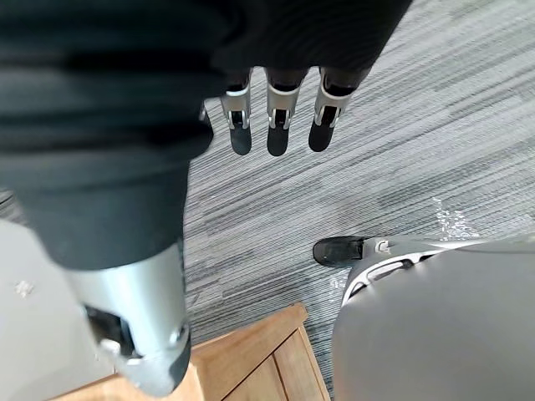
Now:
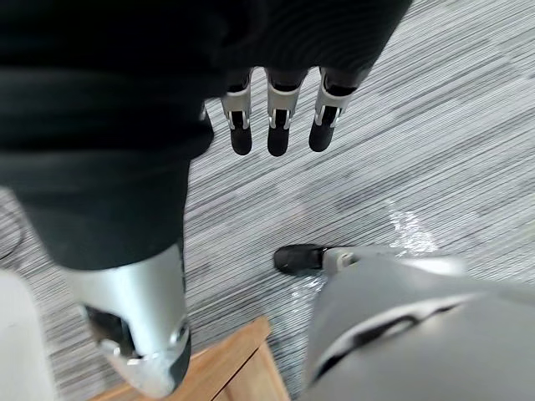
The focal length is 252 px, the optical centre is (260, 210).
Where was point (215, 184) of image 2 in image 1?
[261, 176]
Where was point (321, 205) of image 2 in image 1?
[364, 201]
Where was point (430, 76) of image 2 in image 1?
[490, 71]
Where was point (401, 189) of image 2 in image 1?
[451, 187]
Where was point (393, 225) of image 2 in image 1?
[439, 223]
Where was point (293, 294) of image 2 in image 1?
[331, 284]
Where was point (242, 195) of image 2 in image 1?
[286, 187]
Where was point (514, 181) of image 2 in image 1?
out of view
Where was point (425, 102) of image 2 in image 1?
[484, 98]
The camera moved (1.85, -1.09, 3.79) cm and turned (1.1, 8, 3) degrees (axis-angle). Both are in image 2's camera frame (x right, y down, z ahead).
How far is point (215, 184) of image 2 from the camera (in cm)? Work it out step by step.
In image 1: (261, 176)
Lens distortion: small
Without the rotation = (261, 176) rotated by (-1.1, -8, -3) degrees = (224, 182)
Shift in x = 224 - 215 = 9 px, too small to triangulate
Depth ~ 66.6 cm
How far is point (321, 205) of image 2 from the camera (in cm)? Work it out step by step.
In image 1: (364, 201)
Lens distortion: small
Without the rotation = (364, 201) rotated by (-1.1, -8, -3) degrees = (324, 202)
Shift in x = 324 - 321 = 3 px, too small to triangulate
Depth ~ 59.1 cm
